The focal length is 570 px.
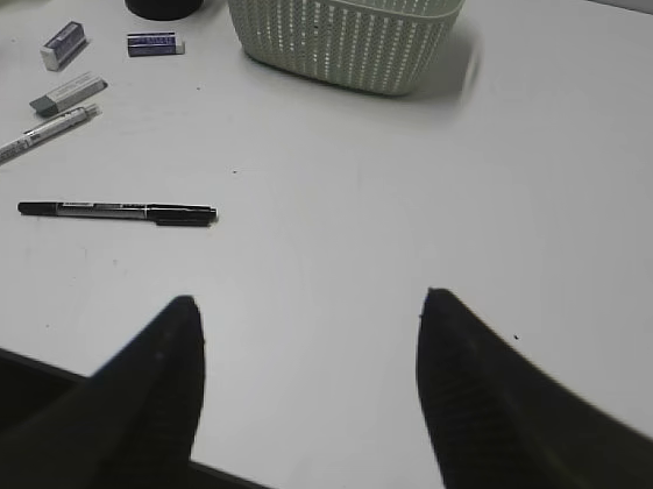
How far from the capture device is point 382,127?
0.482 meters

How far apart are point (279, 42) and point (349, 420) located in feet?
1.034

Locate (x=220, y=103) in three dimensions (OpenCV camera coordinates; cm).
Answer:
(-9.1, -12.1, 48.4)

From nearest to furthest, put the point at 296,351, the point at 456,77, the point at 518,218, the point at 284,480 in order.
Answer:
the point at 284,480
the point at 296,351
the point at 518,218
the point at 456,77

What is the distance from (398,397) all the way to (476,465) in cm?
26.6

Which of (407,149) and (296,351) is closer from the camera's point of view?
(296,351)

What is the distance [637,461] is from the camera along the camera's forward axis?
66 millimetres

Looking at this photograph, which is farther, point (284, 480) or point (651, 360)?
point (651, 360)

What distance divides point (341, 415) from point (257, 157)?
0.693ft

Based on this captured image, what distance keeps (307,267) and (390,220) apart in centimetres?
7.5

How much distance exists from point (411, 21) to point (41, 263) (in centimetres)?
31.9

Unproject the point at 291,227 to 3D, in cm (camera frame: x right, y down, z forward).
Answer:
(-2.5, -1.2, 41.5)

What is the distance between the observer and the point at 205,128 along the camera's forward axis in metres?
0.465

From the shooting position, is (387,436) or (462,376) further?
(387,436)

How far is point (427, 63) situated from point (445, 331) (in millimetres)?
414

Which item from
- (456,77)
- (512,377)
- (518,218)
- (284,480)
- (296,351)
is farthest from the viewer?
(456,77)

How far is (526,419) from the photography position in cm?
7.6

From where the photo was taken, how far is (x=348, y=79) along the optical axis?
494mm

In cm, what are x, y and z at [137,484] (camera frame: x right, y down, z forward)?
(-2.6, 3.3, 8.0)

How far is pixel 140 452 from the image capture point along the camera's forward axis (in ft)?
0.265

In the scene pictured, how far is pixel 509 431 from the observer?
3.01 inches

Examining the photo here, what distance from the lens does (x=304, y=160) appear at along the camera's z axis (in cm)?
45.4

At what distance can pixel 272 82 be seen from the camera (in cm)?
50.4
